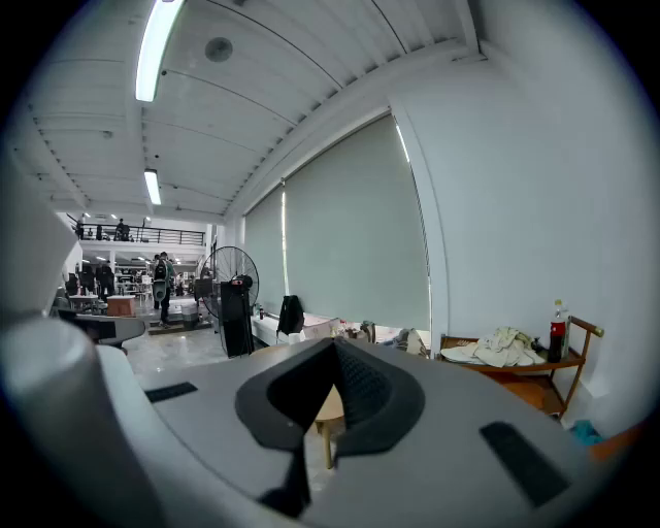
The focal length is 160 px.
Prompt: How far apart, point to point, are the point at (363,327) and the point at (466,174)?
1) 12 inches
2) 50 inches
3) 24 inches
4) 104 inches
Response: 2

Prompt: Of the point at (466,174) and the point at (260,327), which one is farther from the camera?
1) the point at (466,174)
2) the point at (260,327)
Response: 2

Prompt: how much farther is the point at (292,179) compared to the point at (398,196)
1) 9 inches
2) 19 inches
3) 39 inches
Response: 3

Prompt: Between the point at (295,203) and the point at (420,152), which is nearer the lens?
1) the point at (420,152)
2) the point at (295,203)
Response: 1

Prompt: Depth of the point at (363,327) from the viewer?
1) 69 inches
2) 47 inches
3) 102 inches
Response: 2

